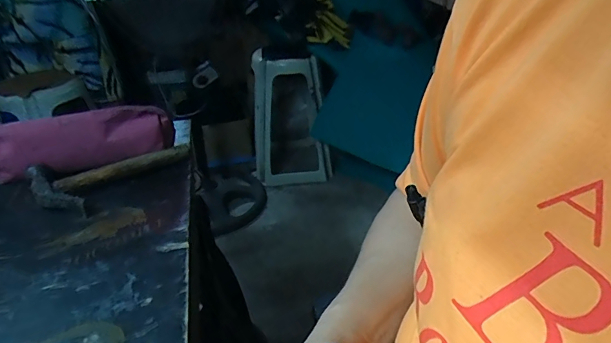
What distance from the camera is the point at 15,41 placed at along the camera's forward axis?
1.51 meters

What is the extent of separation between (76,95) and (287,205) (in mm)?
852

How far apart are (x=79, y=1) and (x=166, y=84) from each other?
1.706 feet

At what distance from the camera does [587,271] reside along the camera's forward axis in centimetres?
16.0

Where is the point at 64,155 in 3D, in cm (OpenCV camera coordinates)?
(-30.2, -2.1, 52.1)

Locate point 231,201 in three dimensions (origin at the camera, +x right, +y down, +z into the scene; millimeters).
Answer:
(-297, 121, 1670)

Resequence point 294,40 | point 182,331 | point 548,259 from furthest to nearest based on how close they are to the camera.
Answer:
point 294,40
point 182,331
point 548,259

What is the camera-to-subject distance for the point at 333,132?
1665 mm

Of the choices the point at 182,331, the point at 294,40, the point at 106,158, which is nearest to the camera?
the point at 182,331

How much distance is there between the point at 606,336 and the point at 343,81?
5.064 ft

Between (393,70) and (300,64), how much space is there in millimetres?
385

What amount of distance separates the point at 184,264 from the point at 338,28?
1473mm

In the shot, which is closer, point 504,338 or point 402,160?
point 504,338

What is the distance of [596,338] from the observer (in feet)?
0.49

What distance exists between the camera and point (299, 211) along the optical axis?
1.66 meters

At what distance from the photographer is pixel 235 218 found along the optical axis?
1609mm

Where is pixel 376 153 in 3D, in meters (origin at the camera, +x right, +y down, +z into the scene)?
(0.297, -0.074, 1.726)

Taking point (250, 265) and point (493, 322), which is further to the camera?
point (250, 265)

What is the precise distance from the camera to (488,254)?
193 millimetres

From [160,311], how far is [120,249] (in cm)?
10.1

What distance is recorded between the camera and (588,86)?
0.17 m

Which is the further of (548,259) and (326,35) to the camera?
(326,35)

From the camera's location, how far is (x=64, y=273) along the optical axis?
39.0 cm
